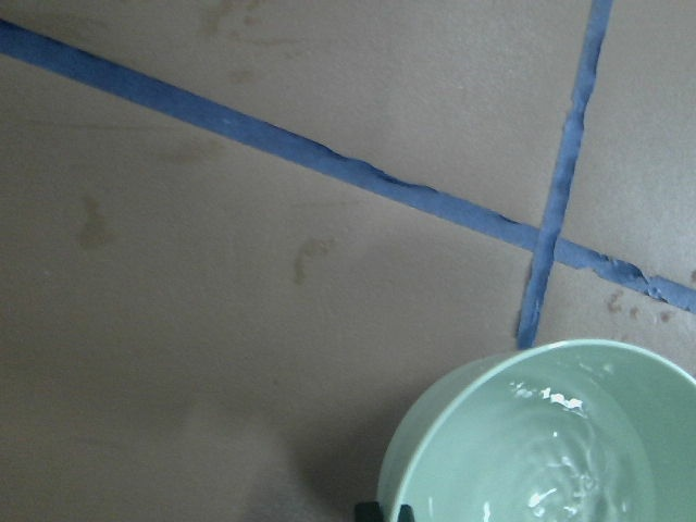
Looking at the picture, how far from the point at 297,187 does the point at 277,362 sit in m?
0.06

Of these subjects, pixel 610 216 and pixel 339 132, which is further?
pixel 610 216

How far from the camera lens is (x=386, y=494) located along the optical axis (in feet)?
0.53

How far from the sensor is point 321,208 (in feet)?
0.59

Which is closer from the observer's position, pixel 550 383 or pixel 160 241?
pixel 160 241

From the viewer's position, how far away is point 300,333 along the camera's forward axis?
0.18m

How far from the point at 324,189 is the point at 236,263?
41 millimetres

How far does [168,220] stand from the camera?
0.546 ft

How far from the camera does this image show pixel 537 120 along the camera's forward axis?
0.21 m

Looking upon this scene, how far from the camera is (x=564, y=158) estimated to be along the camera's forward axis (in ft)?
0.69

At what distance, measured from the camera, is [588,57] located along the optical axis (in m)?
0.21

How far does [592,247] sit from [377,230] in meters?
0.10

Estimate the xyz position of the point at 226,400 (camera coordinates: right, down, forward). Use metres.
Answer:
(-0.041, 0.046, 0.171)

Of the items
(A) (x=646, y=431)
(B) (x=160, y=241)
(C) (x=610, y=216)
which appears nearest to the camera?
(B) (x=160, y=241)

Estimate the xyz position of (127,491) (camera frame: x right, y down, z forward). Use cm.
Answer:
(-7.1, 7.3, 16.3)

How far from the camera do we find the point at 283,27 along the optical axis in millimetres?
177

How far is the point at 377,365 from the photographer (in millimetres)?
186

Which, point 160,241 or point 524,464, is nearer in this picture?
point 160,241

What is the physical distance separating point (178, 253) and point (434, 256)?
0.09 meters

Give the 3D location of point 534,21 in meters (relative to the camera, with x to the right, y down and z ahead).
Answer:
(0.076, -0.099, 0.206)

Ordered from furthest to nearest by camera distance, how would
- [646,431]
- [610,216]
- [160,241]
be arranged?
[610,216] → [646,431] → [160,241]

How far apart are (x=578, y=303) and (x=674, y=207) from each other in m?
0.07

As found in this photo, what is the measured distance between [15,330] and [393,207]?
0.426 feet
